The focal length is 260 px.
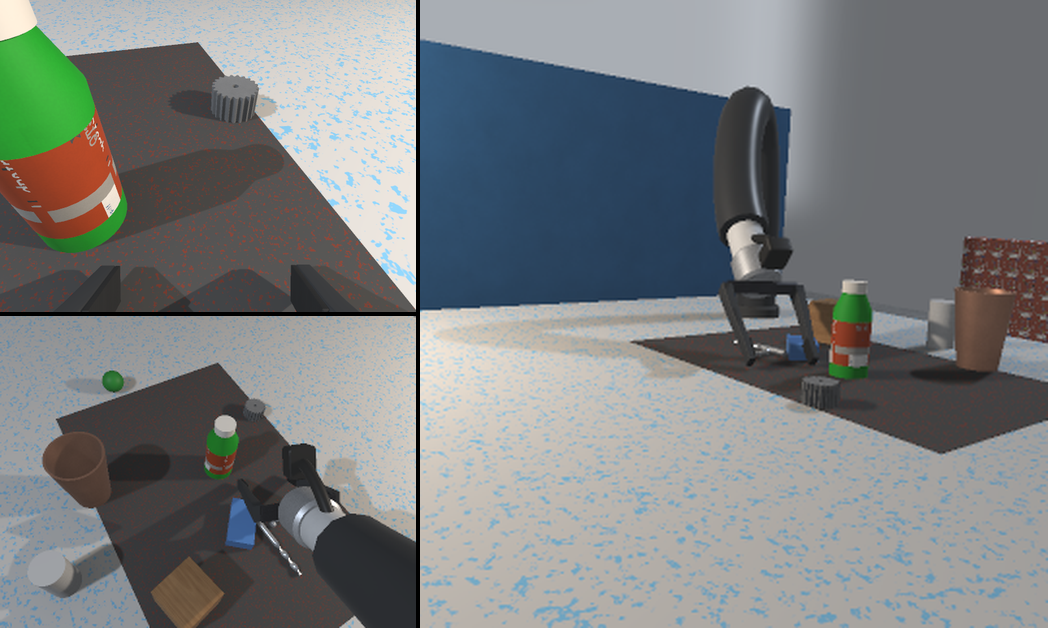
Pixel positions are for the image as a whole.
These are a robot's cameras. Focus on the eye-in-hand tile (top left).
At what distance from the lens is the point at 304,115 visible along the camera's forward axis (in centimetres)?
22.3

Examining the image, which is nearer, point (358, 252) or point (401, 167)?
point (358, 252)

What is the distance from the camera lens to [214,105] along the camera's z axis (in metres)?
0.213

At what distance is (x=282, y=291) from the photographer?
12.0 cm

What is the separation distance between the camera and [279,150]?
0.190 m

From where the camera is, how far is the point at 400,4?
0.502 meters

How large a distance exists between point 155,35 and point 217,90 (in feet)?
0.645

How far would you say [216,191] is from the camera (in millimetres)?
161

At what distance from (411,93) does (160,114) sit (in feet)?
0.817

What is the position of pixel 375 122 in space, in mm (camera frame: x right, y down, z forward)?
(144, -29, 219)

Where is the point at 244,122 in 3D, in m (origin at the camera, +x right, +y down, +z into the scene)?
(0.031, -0.028, 0.213)

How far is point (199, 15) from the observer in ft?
1.359

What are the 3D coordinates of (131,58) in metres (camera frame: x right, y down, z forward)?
(-0.088, -0.113, 0.294)

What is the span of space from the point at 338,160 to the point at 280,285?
0.104 m

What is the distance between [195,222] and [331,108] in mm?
170

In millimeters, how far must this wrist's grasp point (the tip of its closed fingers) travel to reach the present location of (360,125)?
184

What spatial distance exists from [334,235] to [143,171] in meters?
0.122

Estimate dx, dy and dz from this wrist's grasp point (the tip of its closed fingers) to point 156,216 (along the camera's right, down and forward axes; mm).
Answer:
(-28, -22, 33)

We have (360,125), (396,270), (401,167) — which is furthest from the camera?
(360,125)

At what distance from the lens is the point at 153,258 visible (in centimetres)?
13.0

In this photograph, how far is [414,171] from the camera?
179mm

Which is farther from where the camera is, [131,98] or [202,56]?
[202,56]

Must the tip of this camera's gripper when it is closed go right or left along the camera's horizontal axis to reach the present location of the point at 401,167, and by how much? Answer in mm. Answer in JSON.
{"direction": "right", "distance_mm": 139}

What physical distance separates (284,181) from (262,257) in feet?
0.185

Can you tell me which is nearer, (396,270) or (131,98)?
(396,270)

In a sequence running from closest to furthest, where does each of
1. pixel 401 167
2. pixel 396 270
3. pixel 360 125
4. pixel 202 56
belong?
pixel 396 270 → pixel 401 167 → pixel 360 125 → pixel 202 56
